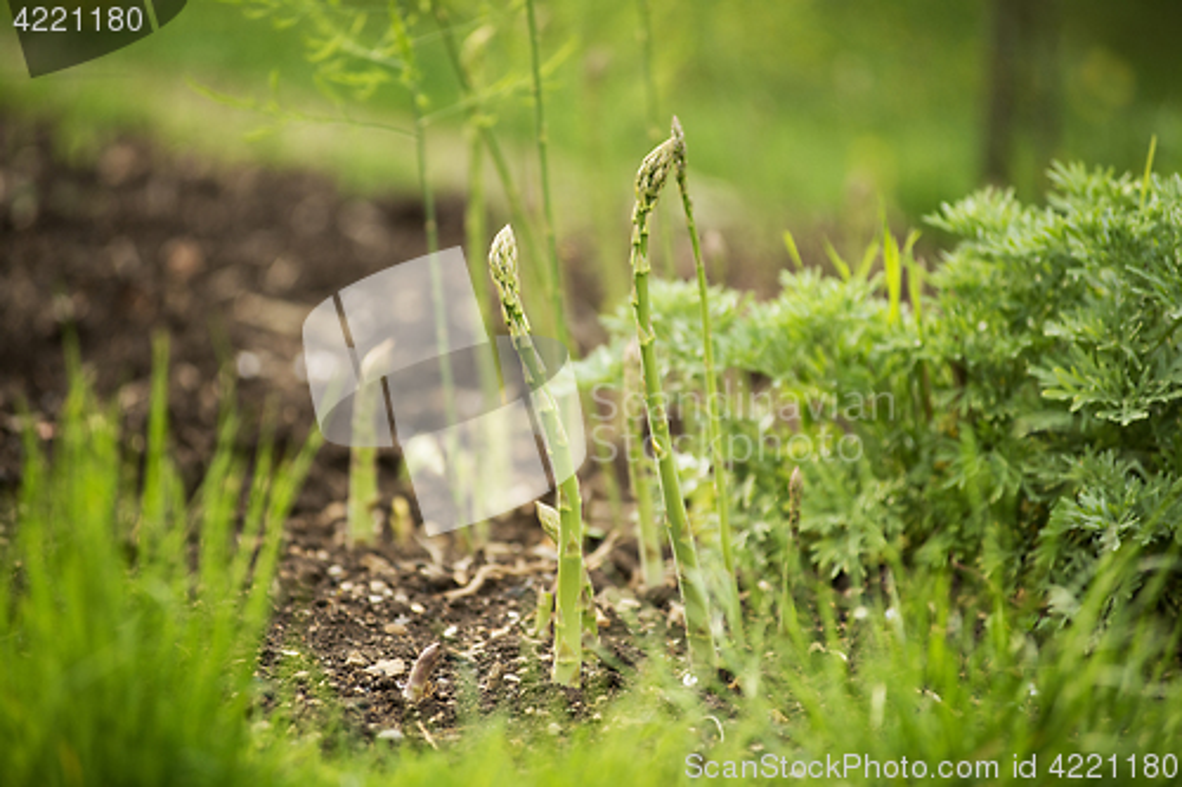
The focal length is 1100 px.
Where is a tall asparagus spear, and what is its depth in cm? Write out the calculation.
Pixel: (556, 459)
Endpoints: (509, 228), (575, 681)
Span in pixels = √((575 - 509)² + (681 - 228)²) = 458 px
Real span ≈ 20.0 cm
Distance = focal length × real span / span in pixels = 1100 × 20.0 / 458 = 48.0 cm
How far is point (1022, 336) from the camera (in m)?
0.55
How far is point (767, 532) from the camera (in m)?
0.59
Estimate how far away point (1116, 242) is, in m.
0.52
